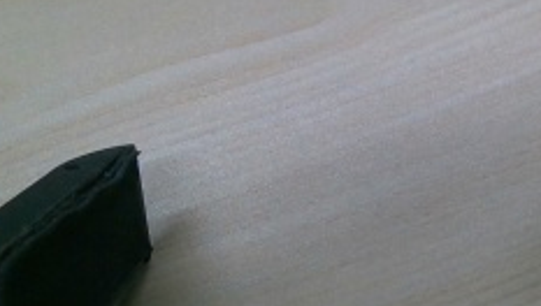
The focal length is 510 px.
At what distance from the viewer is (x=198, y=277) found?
3.96 inches

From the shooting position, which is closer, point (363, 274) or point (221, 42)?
point (363, 274)

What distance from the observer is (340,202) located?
4.03 inches

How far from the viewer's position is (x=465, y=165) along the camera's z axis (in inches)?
3.99

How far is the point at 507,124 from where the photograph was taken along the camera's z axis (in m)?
0.104

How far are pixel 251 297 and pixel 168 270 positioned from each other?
0.017m

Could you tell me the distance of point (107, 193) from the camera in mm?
79

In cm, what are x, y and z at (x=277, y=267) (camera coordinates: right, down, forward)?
(0.2, 2.2, 9.9)

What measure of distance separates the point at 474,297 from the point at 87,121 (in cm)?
9.0

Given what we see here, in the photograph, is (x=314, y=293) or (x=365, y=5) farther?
(x=365, y=5)

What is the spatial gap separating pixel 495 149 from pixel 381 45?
0.118ft

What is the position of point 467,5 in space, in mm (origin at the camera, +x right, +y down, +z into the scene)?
(49, -37, 118)

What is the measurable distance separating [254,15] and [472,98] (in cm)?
5.6

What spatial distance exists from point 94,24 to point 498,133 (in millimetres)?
99

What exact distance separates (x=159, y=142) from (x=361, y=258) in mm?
50

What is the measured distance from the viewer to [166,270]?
10.2 centimetres

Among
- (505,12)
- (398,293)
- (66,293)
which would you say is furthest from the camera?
(505,12)

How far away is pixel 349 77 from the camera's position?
4.50 inches

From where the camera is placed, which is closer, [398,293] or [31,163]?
[398,293]

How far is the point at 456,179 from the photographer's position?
10.0cm

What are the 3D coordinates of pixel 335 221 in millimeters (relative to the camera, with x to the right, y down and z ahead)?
(13, 14, 101)

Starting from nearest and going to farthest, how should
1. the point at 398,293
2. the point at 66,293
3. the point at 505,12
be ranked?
the point at 66,293
the point at 398,293
the point at 505,12

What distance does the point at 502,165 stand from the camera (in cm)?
10.0
